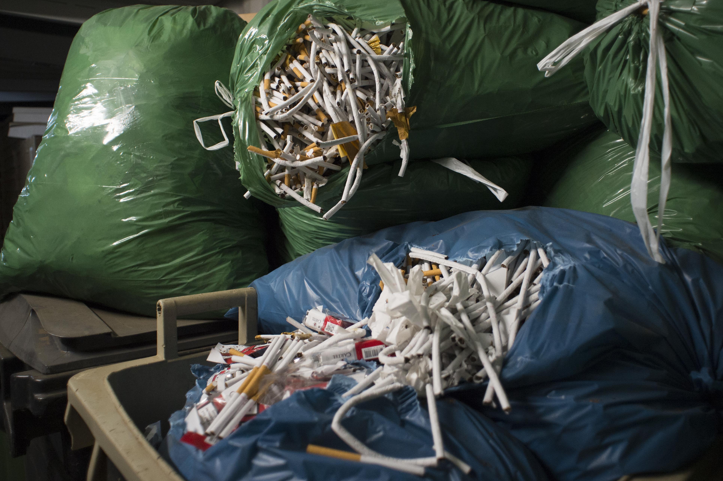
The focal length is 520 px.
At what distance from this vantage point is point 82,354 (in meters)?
1.00

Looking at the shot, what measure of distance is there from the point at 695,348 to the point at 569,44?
46 centimetres

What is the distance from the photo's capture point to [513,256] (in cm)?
77

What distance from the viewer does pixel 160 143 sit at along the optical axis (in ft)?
3.88

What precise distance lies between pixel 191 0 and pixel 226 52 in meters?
2.28

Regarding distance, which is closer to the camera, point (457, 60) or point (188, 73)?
point (457, 60)

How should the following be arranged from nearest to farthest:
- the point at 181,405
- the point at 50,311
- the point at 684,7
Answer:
the point at 684,7, the point at 181,405, the point at 50,311

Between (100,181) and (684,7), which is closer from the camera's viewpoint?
(684,7)

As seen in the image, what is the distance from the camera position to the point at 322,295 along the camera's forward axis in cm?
100

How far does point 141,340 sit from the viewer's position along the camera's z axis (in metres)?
1.09

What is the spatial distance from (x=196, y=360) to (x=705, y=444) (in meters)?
0.78

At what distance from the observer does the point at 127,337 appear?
107cm

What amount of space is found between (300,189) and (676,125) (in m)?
0.57

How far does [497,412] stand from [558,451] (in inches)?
3.3

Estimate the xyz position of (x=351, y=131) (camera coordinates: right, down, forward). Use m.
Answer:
(-0.02, -0.18, 0.84)

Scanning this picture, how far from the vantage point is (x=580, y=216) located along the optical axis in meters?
0.87

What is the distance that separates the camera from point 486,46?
3.11 feet

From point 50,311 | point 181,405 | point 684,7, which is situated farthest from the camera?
point 50,311

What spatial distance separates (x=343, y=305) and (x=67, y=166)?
76 centimetres

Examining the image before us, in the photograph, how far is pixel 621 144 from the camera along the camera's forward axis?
3.26ft

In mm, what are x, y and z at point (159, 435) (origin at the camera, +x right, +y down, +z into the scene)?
(-286, 277, 757)

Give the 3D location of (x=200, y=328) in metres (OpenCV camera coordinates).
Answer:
(-0.34, 0.19, 1.12)
